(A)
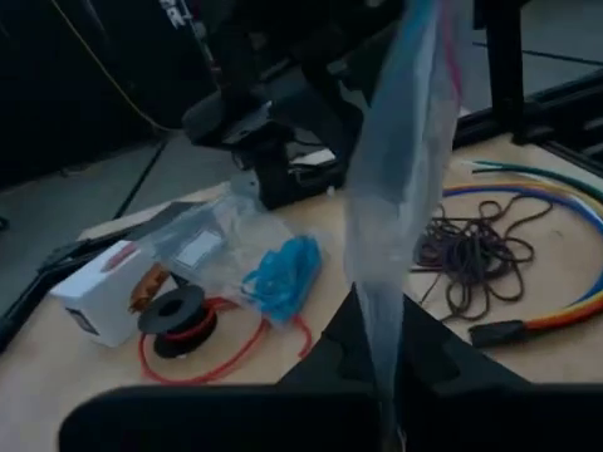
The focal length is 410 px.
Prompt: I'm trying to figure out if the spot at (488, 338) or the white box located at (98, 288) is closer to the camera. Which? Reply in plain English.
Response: The spot at (488, 338), by the look of it.

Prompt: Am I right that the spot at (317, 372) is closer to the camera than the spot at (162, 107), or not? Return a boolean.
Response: true

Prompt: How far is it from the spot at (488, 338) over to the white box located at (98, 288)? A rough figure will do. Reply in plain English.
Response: That's roughly 0.4 m.

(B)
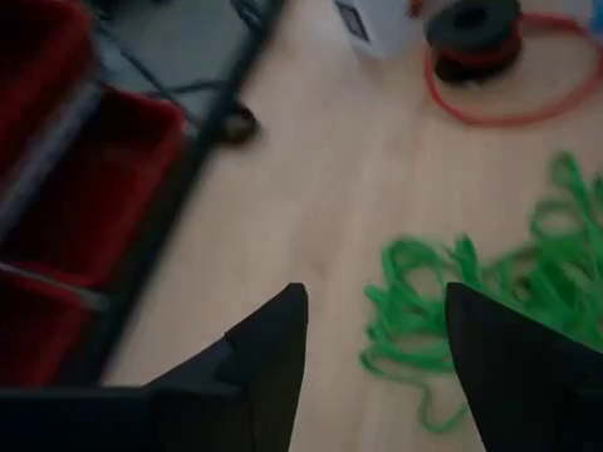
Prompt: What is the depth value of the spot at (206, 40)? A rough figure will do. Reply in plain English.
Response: Estimated at 2.3 m.

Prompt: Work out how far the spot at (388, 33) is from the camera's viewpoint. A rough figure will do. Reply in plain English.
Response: I'd say 0.3 m.

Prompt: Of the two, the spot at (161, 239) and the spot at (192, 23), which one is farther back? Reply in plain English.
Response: It's the spot at (192, 23).

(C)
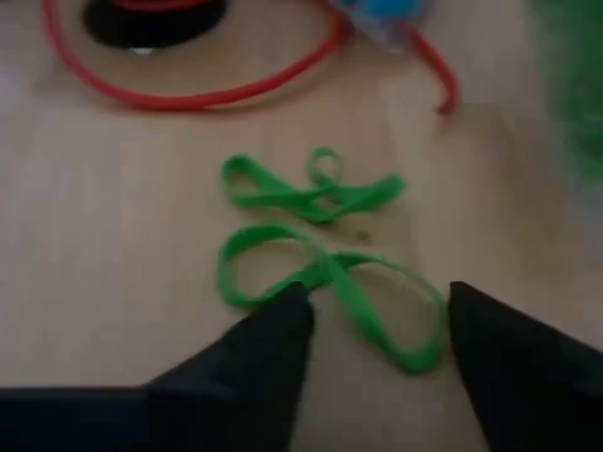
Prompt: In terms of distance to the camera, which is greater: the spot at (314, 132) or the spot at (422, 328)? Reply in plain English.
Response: The spot at (314, 132), by depth.

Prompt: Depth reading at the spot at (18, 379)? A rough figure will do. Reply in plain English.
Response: Depth: 0.1 m.

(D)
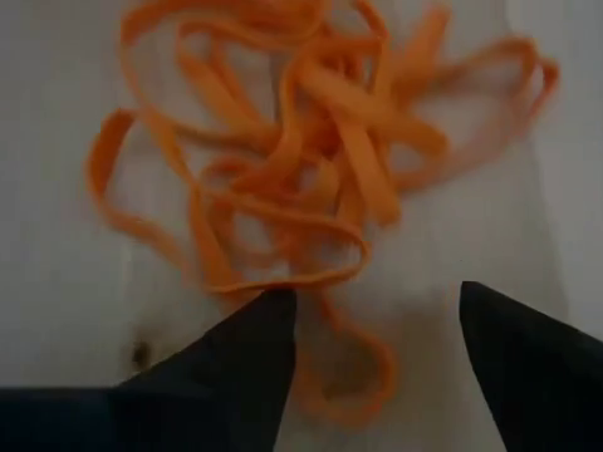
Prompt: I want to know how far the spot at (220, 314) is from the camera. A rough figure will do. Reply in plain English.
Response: Around 0.1 m.

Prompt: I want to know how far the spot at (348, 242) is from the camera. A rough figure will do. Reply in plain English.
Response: Depth: 0.1 m.

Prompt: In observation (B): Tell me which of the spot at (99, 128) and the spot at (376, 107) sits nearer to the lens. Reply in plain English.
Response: That's the spot at (376, 107).

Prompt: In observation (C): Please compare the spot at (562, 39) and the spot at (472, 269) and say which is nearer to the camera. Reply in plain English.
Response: The spot at (472, 269) is nearer.

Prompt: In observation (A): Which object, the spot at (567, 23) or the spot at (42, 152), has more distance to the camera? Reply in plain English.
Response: It would be the spot at (42, 152).

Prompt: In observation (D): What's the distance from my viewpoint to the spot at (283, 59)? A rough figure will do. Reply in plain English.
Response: Estimated at 0.1 m.

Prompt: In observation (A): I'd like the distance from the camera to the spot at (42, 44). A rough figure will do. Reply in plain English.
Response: Roughly 3.8 m from the viewpoint.

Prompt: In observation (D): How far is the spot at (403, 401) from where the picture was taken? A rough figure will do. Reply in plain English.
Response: Around 0.1 m.

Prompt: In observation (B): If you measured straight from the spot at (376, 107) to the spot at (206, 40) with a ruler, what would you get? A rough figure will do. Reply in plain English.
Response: About 2.2 m apart.

